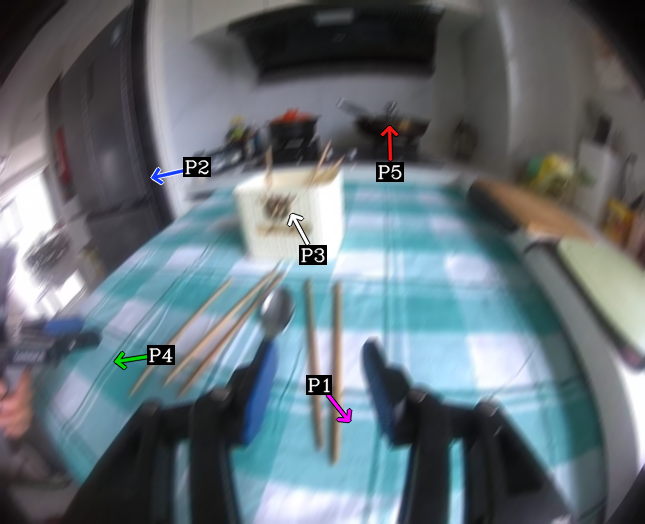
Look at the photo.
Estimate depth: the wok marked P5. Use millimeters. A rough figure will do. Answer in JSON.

{"result_mm": 766}

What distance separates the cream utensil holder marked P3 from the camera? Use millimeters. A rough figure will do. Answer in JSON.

{"result_mm": 356}

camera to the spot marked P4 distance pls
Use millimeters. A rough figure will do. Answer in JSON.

{"result_mm": 245}

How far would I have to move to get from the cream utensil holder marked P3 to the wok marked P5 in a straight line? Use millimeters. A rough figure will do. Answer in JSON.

{"result_mm": 691}

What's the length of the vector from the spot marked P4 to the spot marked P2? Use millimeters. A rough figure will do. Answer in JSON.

{"result_mm": 852}

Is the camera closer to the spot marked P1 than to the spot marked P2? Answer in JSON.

{"result": true}

